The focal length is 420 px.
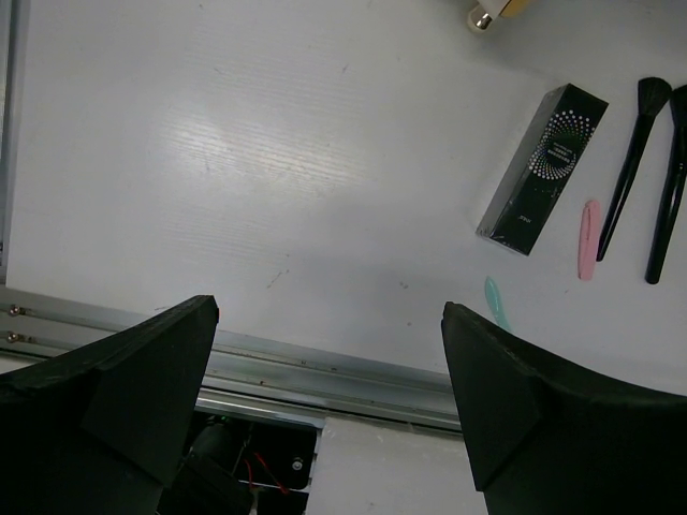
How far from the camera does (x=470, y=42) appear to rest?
385mm

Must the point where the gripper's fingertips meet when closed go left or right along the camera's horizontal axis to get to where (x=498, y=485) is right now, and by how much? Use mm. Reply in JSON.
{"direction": "right", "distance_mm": 41}

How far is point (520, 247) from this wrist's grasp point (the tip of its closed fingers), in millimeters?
278

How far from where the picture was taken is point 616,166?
403 mm

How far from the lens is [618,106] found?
0.395 meters

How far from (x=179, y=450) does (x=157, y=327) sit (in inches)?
1.51

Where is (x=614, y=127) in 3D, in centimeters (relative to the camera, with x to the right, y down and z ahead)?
(25.8, -12.8, 39.7)

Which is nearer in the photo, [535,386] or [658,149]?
[535,386]

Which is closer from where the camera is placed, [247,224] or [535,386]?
[535,386]

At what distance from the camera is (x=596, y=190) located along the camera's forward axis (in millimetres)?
407

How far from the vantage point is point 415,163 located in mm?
401

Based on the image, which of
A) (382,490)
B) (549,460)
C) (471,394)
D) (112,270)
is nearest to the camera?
(549,460)

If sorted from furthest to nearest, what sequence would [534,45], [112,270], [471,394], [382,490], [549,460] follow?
1. [382,490]
2. [112,270]
3. [534,45]
4. [471,394]
5. [549,460]

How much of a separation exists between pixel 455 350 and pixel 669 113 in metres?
0.419

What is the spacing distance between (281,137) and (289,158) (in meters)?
0.020

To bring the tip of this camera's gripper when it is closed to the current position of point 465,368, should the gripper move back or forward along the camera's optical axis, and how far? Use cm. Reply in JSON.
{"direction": "back", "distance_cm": 2.9}

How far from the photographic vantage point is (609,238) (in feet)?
1.343

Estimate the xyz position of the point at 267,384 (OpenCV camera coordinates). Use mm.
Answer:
(-78, 128, 437)

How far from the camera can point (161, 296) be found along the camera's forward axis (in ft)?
1.375

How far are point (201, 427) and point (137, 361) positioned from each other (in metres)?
0.366

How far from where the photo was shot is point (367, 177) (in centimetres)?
40.2

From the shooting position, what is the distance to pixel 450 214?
40.9 cm

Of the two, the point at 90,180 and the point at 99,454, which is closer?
the point at 99,454

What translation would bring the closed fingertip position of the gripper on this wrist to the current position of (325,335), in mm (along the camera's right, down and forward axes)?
(-12, 58, 278)

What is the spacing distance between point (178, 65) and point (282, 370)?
0.310 meters

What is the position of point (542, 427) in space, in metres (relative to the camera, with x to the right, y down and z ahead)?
(0.035, 0.029, 0.074)

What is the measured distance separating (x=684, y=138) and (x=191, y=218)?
0.474 m
